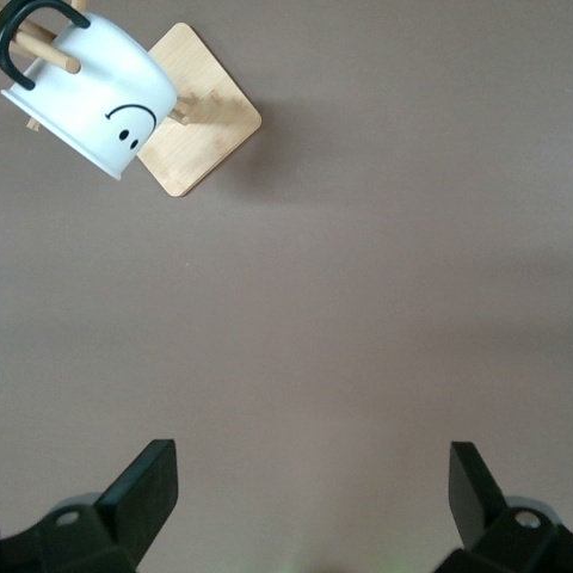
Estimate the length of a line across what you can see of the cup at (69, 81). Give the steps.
Actual size ≈ 8.5 cm
Opposite edges: (39, 122), (113, 24)
Size in the image = √((113 - 39)² + (122 - 24)²) = 123 px
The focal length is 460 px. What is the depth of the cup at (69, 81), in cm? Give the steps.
Depth = focal length · actual size / size in the image = 460 · 8.5 / 123 = 31.8 cm
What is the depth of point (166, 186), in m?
0.61
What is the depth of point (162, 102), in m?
0.36
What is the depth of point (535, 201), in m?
0.58
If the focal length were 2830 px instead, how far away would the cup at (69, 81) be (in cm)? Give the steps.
Depth = focal length · actual size / size in the image = 2830 · 8.5 / 123 = 195.6 cm
